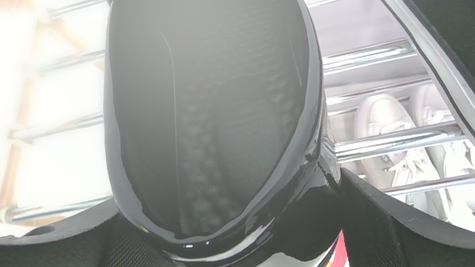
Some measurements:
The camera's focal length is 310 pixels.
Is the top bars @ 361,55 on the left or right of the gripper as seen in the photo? Right.
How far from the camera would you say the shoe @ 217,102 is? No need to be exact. Approx. 13 cm.
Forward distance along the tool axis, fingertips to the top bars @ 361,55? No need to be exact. Approx. 8 cm.
